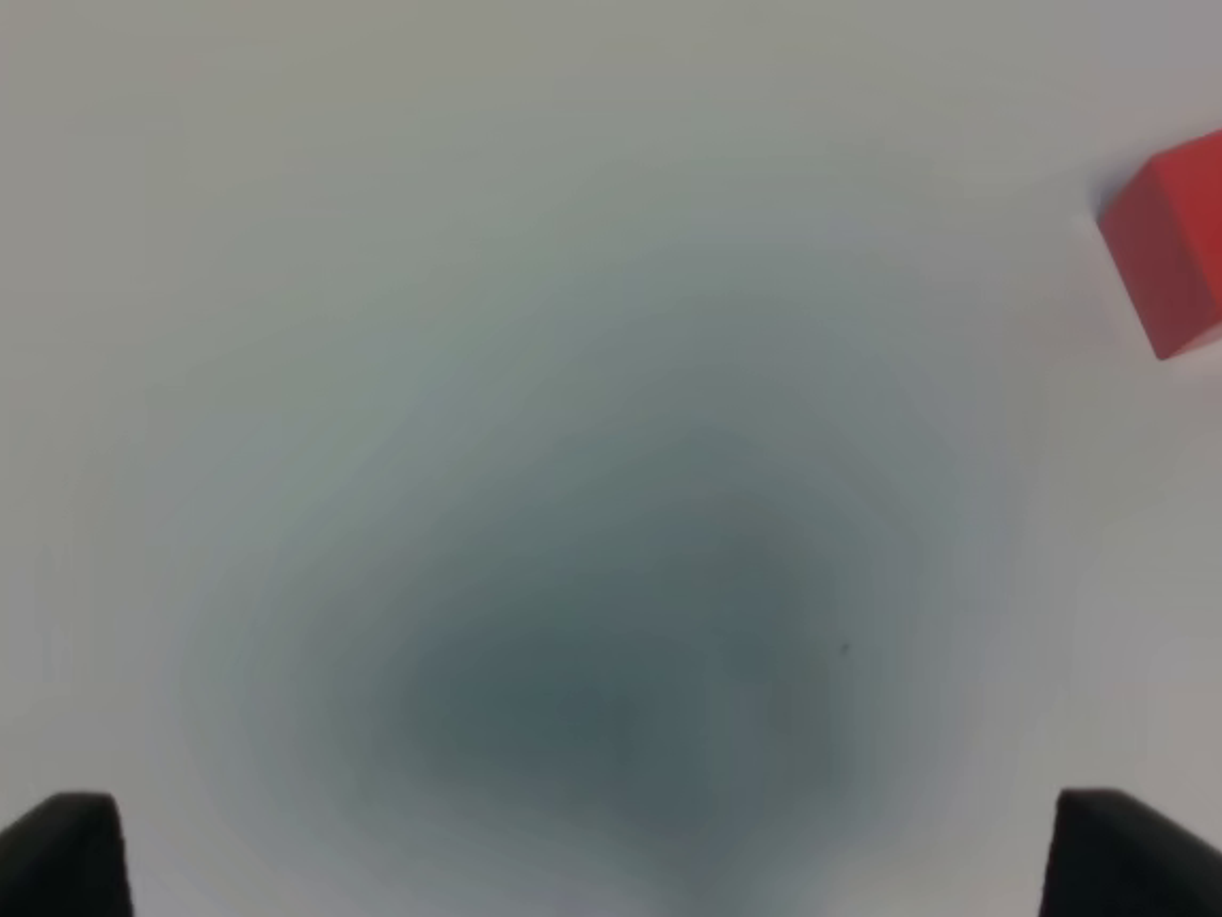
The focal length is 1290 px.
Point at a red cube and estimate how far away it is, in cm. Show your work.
Pixel: (1167, 229)
Endpoints: (1168, 150), (1168, 357)
Apparent size = 357 - 150 = 207 px
Real size ~ 4.7 cm
Distance from the camera = focal length * real size / apparent size = 1290 * 4.7 / 207 = 29.3 cm
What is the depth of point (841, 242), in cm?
31.6
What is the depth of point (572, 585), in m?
0.308
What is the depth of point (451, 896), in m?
0.297
